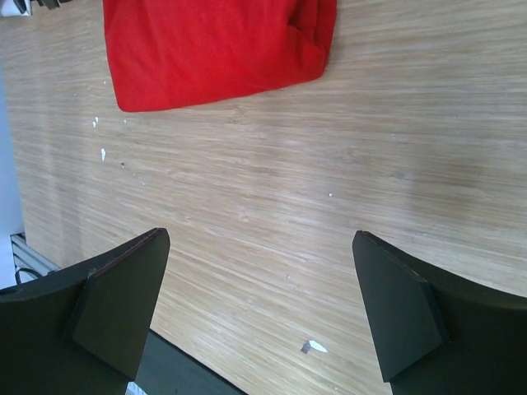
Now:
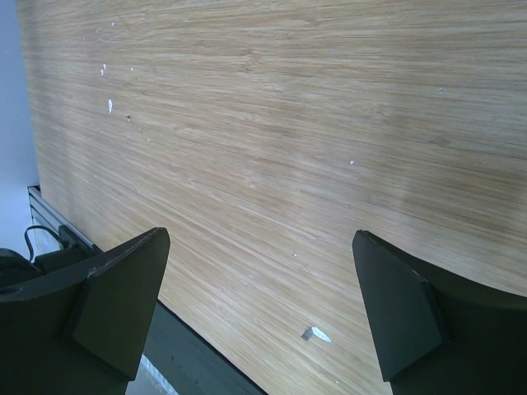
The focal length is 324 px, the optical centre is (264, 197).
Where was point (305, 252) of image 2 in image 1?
[297, 274]
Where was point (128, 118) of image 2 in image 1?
[122, 164]
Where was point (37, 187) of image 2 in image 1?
[21, 234]
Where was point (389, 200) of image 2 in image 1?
[363, 223]
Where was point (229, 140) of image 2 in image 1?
[222, 181]
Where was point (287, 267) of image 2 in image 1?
[283, 288]
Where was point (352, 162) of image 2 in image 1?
[330, 194]
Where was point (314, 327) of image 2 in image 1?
[311, 340]
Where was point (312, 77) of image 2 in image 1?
[291, 127]
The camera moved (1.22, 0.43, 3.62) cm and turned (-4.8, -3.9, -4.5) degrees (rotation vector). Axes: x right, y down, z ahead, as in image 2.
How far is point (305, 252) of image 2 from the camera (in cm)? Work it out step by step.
Same point in image 1: (297, 274)
Lens distortion: small
Corrected for the turn = (297, 274) rotated by (4.8, 3.9, 4.5) degrees = (314, 250)
Shift in x = 314 - 305 = 9 px, too small to triangulate
Depth ≈ 23.1 cm
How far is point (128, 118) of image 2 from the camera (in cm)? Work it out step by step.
Same point in image 1: (122, 164)
Lens distortion: small
Corrected for the turn = (122, 164) rotated by (4.8, 3.9, 4.5) degrees = (150, 127)
Shift in x = 150 - 128 = 22 px
Pixels from centre = 150 - 264 = -114 px
Depth = (focal length × move right - pixels from centre × move ahead) / shift = (324 × 1.22 - (-114) × 3.62) / 22 = (395.28 - (-412.68)) / 22 = 807.96 / 22 = 36.7 cm
